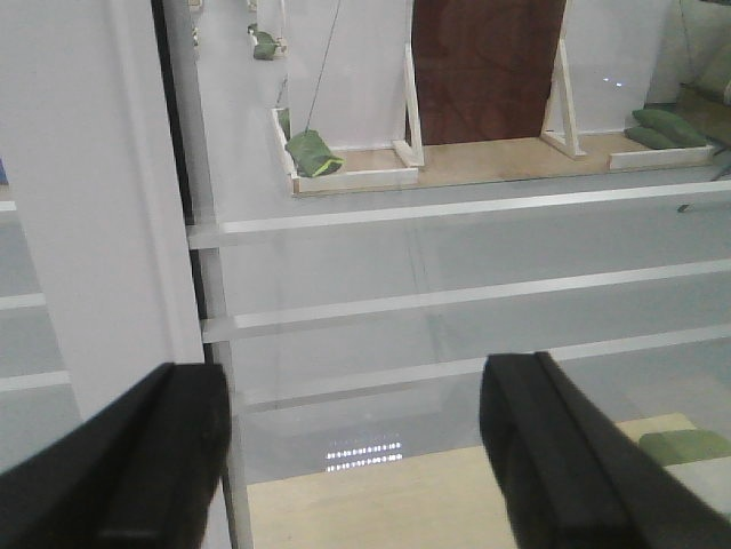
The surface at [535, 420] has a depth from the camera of 0.089 m.
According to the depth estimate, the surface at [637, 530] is 0.066 m from the camera.
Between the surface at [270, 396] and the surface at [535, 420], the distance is 0.311 m.
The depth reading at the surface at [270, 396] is 0.380 m.
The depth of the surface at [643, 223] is 0.380 m.
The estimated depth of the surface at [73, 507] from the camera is 0.069 m.
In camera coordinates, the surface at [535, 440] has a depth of 0.085 m.
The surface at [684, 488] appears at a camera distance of 0.077 m.
